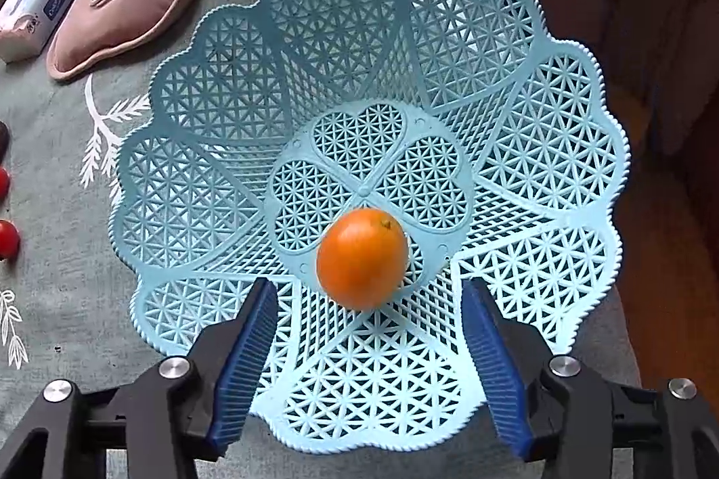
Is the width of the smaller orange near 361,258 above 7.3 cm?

nope

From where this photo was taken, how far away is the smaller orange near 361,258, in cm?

Around 14.8 cm.

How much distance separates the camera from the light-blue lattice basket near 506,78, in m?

About 0.190 m.

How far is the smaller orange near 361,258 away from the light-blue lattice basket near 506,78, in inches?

approx 4.4 in

